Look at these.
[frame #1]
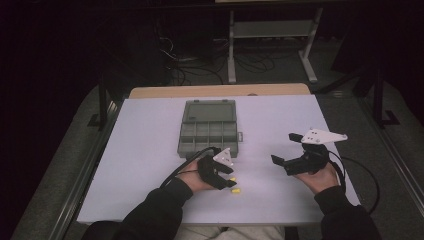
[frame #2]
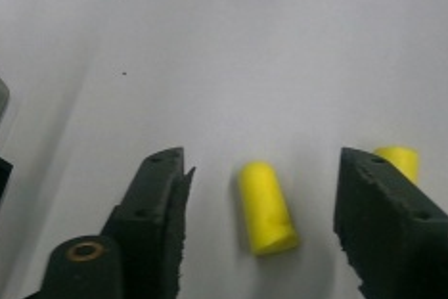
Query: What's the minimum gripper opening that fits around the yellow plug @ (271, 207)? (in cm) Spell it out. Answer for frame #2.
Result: one centimetre
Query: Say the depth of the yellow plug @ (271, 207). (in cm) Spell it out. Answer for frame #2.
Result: eleven centimetres
